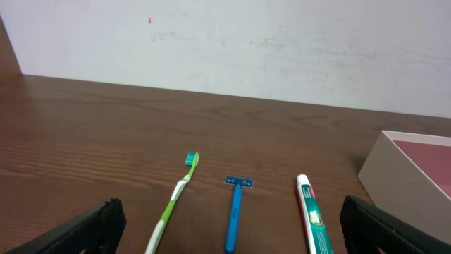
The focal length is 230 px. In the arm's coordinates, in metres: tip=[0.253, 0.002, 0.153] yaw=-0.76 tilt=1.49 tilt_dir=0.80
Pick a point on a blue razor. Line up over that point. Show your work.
Blue razor: at (240, 182)
Going straight down, the gripper lands: below the image
Gap right in the image ≈ 0.037 m
Gap up in the image ≈ 0.180 m
Image right, in the arm's axes = (cos(yaw), sin(yaw)) = (cos(-0.76), sin(-0.76)) = (0.725, -0.689)
Image up, in the arm's axes = (-sin(yaw), cos(yaw)) = (0.689, 0.725)
Move = gap right × image right + gap up × image up = 0.037 × (0.725, -0.689) + 0.180 × (0.689, 0.725) = (0.151, 0.105) m
Goal = tip + move = (0.253, 0.002) + (0.151, 0.105) = (0.404, 0.107) m
Length of the move = √(0.151² + 0.105²) = 0.184 m
Lined up already (within 0.02 m)? 0.184 ≥ 0.02, so no
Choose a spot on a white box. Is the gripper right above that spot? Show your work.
White box: at (404, 175)
Going straight down, the gripper lands: below the image
Gap right in the image ≈ 0.231 m
Gap up in the image ≈ 0.147 m
Image right, in the arm's axes = (cos(yaw), sin(yaw)) = (cos(-0.76), sin(-0.76)) = (0.725, -0.689)
Image up, in the arm's axes = (-sin(yaw), cos(yaw)) = (0.689, 0.725)
Move = gap right × image right + gap up × image up = 0.231 × (0.725, -0.689) + 0.147 × (0.689, 0.725) = (0.269, -0.053) m
Goal = tip + move = (0.253, 0.002) + (0.269, -0.053) = (0.522, -0.051) m
Length of the move = √(0.269² + (-0.053)²) = 0.274 m
Lined up (within 0.02 m)? 0.274 ≥ 0.02, so no
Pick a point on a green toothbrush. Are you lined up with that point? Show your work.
Green toothbrush: at (192, 161)
Going straight down, the gripper lands: below the image
Gap right in the image ≈ -0.038 m
Gap up in the image ≈ 0.217 m
Image right, in the arm's axes = (cos(yaw), sin(yaw)) = (cos(-0.76), sin(-0.76)) = (0.725, -0.689)
Image up, in the arm's axes = (-sin(yaw), cos(yaw)) = (0.689, 0.725)
Move = gap right × image right + gap up × image up = -0.038 × (0.725, -0.689) + 0.217 × (0.689, 0.725) = (0.122, 0.184) m
Goal = tip + move = (0.253, 0.002) + (0.122, 0.184) = (0.375, 0.186) m
Length of the move = √(0.122² + 0.184²) = 0.221 m
Lined up (within 0.02 m)? 0.221 ≥ 0.02, so no
